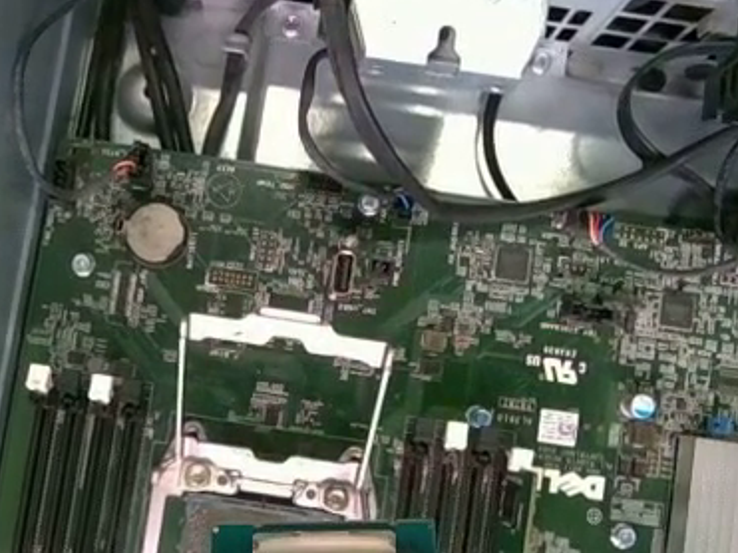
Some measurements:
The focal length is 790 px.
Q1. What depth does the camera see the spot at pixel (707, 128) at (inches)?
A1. 12.1 in from the camera.

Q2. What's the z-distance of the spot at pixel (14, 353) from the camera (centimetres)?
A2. Approximately 25.5 cm.

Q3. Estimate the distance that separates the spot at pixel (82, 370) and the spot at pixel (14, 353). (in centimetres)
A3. Roughly 3.1 cm.

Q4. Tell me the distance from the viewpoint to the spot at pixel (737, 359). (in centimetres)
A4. I'd say 28.3 cm.

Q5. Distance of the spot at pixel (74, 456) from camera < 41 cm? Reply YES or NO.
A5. YES.

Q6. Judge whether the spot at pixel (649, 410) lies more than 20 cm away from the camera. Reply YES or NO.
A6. YES.

